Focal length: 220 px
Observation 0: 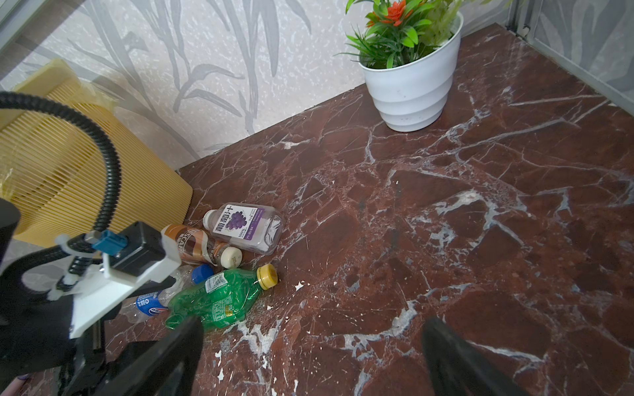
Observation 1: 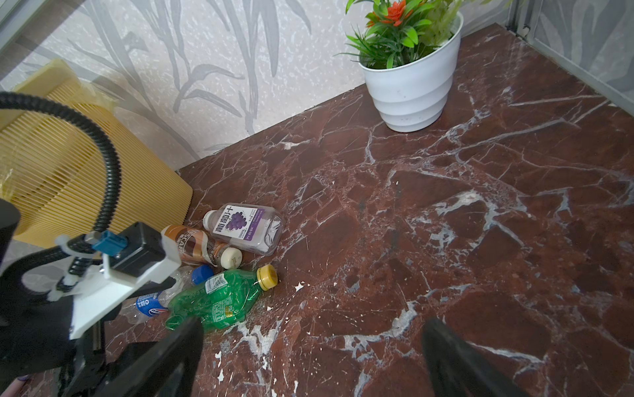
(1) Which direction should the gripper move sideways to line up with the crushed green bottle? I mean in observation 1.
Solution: left
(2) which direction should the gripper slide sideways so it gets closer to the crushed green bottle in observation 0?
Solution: left
